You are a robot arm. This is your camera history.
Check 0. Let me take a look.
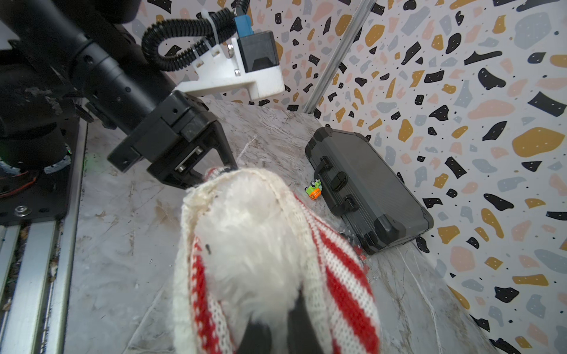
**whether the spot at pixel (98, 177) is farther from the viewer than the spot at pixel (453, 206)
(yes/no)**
no

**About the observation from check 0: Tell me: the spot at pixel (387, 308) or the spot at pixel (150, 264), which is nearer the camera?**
the spot at pixel (150, 264)

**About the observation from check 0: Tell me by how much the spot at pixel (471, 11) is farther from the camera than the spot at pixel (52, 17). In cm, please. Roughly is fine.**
37 centimetres

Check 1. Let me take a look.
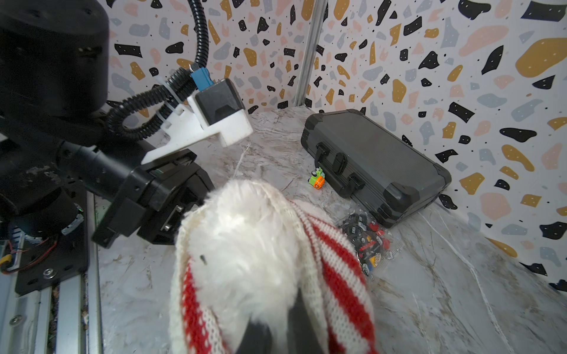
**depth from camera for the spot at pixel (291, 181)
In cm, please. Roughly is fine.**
50 centimetres

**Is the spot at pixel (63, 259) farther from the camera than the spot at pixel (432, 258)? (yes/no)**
no

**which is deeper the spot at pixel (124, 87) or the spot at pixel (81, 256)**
the spot at pixel (124, 87)

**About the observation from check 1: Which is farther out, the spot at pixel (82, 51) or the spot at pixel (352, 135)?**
the spot at pixel (352, 135)

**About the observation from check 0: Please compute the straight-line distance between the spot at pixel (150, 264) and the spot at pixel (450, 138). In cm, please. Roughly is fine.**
72 centimetres

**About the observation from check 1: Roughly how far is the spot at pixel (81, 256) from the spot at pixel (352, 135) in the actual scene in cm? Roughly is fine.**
57 centimetres

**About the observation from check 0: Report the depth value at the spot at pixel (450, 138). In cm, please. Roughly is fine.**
53 centimetres

